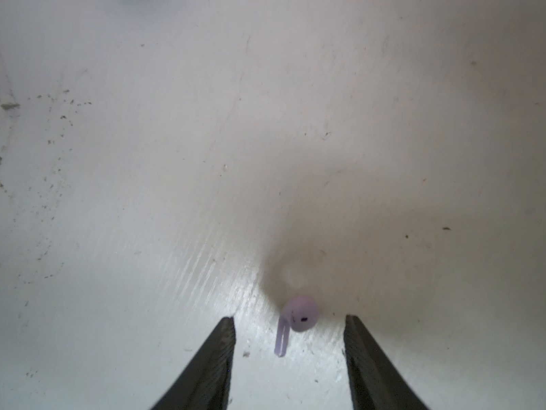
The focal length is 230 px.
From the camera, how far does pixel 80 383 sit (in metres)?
0.146

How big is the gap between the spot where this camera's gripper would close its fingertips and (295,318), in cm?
2.2

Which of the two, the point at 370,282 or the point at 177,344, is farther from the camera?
the point at 177,344

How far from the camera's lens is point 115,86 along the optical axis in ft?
0.420

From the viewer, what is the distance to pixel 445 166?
99 mm

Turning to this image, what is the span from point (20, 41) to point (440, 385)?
0.921 feet

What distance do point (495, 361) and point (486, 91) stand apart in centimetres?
11.6

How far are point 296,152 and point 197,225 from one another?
6.3 centimetres

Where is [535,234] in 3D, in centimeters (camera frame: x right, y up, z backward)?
(11.6, -1.2, -9.3)

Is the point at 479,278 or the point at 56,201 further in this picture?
the point at 56,201

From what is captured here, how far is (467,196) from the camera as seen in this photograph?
0.322 feet

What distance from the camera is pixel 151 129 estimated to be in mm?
125

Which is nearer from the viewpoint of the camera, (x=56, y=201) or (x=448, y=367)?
(x=448, y=367)

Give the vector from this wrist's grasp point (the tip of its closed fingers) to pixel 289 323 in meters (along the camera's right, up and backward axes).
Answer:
(0.003, -0.008, -0.023)

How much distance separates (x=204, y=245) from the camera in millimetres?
125

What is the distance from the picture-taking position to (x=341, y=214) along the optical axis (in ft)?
0.361

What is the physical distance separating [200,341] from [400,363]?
10.3 centimetres

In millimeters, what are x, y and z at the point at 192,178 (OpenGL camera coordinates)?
(-41, 13, -123)

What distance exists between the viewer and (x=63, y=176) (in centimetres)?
13.9

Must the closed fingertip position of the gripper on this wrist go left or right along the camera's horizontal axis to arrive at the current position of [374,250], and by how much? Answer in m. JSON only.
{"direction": "right", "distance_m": 0.043}

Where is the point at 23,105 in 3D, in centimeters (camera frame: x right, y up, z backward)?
(-14.2, 5.4, -14.2)

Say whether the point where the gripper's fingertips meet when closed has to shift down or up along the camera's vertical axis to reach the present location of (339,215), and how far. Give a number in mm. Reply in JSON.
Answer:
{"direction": "up", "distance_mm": 43}

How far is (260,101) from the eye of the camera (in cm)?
11.3

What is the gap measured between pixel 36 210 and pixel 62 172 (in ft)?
0.092

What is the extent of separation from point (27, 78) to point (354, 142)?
18.5cm
